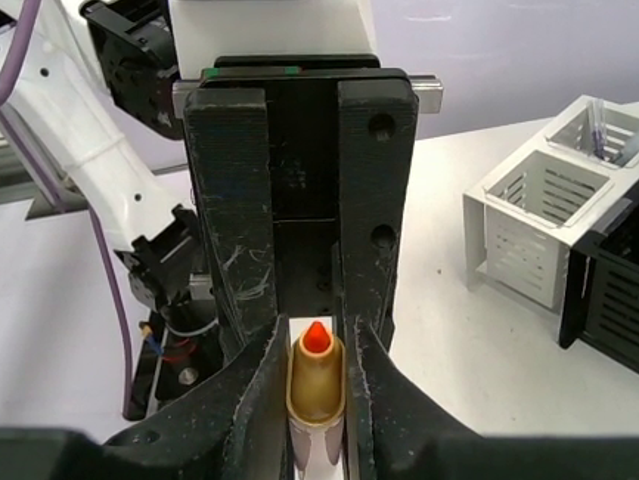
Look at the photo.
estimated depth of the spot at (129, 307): 27.1 in
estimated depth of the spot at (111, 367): 24.7 in
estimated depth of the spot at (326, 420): 5.1 in
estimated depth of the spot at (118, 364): 24.7 in
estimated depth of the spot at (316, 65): 6.8 in
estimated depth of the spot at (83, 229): 32.5 in
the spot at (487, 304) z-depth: 22.6 in
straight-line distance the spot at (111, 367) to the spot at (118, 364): 0.3 in
